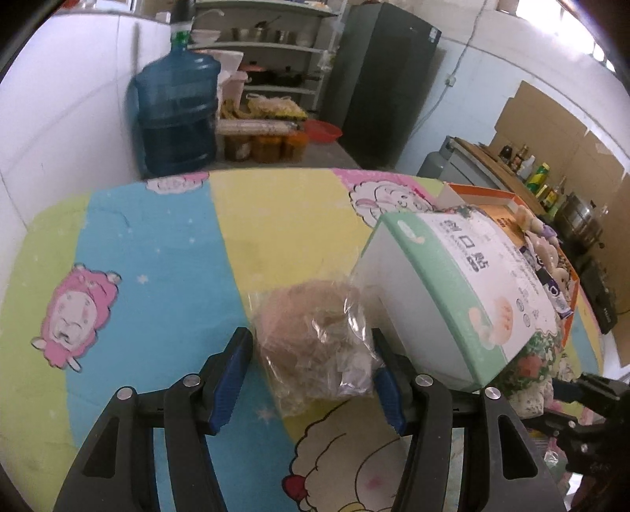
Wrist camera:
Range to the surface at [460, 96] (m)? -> Roughly 1.240 metres.
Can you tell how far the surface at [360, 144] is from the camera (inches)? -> It's roughly 70.4 inches from the lens.
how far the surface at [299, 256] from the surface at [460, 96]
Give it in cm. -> Looks like 206.1 centimetres.
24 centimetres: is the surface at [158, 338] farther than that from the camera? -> No
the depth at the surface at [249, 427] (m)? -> It's about 0.097 metres away.
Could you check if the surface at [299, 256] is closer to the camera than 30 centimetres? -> Yes
